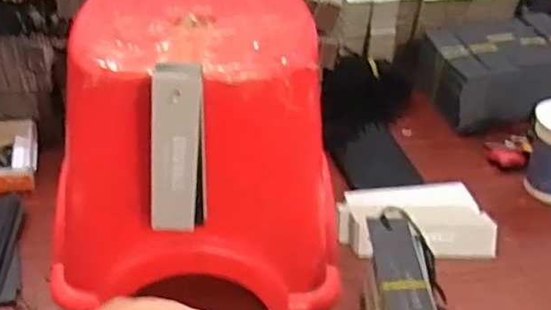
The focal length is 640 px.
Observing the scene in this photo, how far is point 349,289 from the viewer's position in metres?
0.595

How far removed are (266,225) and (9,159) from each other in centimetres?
34.5

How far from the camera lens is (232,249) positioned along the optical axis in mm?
541

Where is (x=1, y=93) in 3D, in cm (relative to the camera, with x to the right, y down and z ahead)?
(-32.0, -7.3, 71.2)

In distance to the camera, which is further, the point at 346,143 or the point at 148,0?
the point at 346,143

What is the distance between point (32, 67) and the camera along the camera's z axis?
0.688m

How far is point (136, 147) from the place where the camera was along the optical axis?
484mm

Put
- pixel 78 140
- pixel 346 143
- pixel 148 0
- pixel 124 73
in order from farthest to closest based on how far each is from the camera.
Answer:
pixel 346 143, pixel 148 0, pixel 78 140, pixel 124 73

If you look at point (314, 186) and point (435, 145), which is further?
point (435, 145)

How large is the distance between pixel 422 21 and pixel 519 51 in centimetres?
13.0

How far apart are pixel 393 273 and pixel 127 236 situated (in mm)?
212

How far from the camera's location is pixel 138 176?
496 millimetres

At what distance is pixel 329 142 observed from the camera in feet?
2.511

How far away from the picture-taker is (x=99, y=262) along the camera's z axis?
522mm

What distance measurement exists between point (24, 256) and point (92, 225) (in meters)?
0.122

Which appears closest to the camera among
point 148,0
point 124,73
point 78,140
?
point 124,73

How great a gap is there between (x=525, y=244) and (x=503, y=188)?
9.7 centimetres

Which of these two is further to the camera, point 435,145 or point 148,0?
point 435,145

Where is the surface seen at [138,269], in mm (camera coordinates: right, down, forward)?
(-116, 97, 526)

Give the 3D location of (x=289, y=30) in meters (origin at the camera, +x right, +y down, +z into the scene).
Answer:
(0.009, -0.100, 0.530)

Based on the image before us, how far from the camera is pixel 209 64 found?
0.464 m

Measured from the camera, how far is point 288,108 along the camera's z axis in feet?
1.563

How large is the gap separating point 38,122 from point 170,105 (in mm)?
373
